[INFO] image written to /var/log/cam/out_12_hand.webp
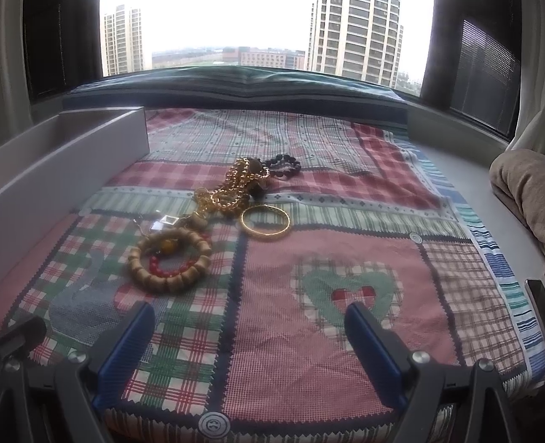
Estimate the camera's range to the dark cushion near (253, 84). 67.0 centimetres
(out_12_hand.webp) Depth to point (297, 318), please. 22.7 centimetres
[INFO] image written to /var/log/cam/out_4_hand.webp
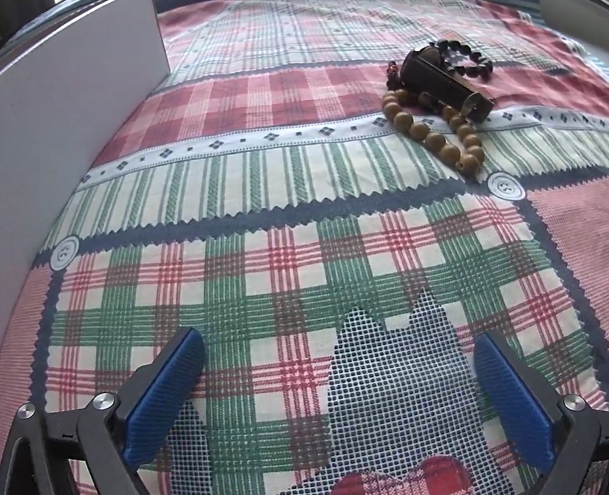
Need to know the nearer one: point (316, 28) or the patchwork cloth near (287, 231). the patchwork cloth near (287, 231)
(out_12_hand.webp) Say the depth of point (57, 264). 23.0 centimetres
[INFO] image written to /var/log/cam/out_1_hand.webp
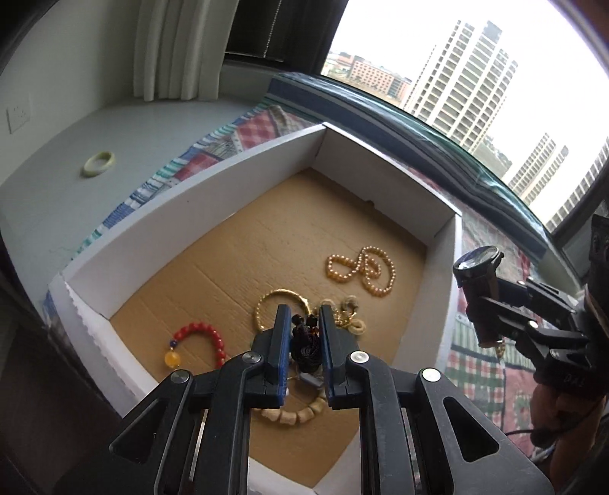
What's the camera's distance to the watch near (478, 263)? 12.0 centimetres
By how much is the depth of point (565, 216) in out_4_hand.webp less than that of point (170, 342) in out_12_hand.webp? 6.2 centimetres
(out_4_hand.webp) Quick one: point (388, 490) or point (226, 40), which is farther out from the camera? point (226, 40)
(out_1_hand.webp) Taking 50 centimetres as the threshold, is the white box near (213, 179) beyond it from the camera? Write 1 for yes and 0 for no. 0
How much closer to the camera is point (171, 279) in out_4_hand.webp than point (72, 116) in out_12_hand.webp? 31.7 centimetres
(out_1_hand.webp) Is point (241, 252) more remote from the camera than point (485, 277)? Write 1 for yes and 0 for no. 1
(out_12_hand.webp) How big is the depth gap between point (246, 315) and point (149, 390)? 6.9 centimetres
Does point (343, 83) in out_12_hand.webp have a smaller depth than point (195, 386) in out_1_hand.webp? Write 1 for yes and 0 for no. 0
